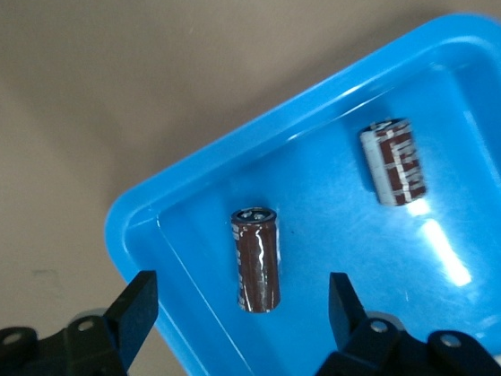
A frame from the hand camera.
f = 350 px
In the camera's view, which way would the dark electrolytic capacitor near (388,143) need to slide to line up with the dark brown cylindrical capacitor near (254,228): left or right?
left
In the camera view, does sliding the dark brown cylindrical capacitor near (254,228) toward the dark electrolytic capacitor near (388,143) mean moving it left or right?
right
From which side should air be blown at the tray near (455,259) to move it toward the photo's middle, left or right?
right
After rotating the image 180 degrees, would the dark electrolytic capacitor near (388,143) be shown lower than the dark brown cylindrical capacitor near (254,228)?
yes
